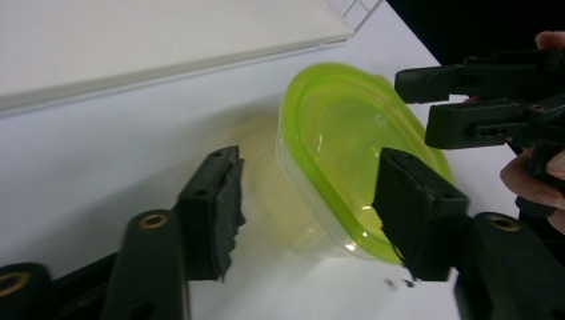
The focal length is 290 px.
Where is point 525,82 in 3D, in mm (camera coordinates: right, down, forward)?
(157, -51, 185)

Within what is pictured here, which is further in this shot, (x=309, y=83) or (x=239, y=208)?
(x=309, y=83)

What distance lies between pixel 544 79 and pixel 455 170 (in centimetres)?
13.4

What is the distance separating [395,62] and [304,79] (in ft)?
0.901

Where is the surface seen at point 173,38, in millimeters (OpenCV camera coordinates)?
(-64, -72, 171)

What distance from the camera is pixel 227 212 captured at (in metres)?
0.085

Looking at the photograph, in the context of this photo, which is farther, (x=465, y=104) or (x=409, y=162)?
(x=465, y=104)

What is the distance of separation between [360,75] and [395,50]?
10.29 inches

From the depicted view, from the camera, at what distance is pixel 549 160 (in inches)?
7.16

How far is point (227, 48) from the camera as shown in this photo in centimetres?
19.0

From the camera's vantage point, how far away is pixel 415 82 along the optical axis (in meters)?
0.198

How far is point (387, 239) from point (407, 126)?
0.301 feet

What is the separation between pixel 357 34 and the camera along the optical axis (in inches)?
13.45

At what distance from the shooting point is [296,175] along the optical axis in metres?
0.107

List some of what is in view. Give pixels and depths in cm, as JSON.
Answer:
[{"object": "tub", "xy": [336, 150], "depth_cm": 12.7}]

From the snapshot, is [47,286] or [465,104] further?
[465,104]

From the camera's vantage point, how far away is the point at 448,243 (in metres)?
0.074

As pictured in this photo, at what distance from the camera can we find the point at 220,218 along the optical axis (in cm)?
7.7
